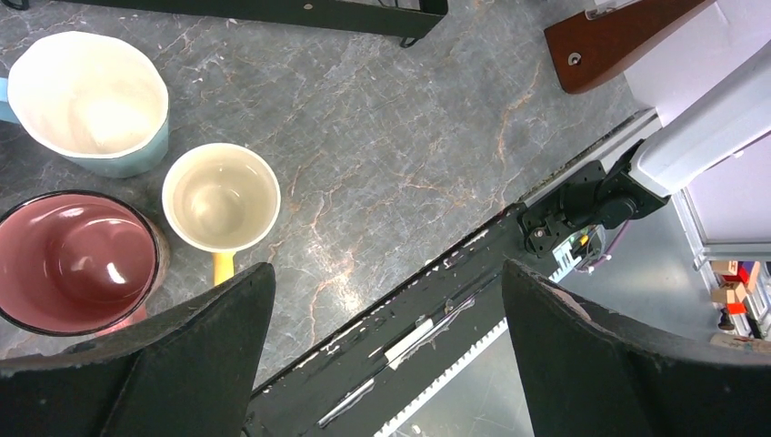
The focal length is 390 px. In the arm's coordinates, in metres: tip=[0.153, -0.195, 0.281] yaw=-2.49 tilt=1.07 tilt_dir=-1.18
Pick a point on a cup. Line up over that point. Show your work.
Cup: pixel (84, 93)
Spot straight below the gripper: (270, 269)
Gap right in the image ≈ -0.153 m
Gap up in the image ≈ 0.136 m
Image right, in the arm's axes = (cos(yaw), sin(yaw)) = (cos(-2.49), sin(-2.49)) = (-0.795, -0.606)
Image up, in the arm's axes = (-sin(yaw), cos(yaw)) = (0.606, -0.795)
Move = gap right × image right + gap up × image up = -0.153 × (-0.795, -0.606) + 0.136 × (0.606, -0.795) = (0.204, -0.015) m
Target = tip + move = (0.153, -0.195) + (0.204, -0.015) = (0.357, -0.210) m
Distance to move = √(0.204² + (-0.015)²) = 0.205 m
Already lined up (within 0.02 m)? 0.205 ≥ 0.02, so no
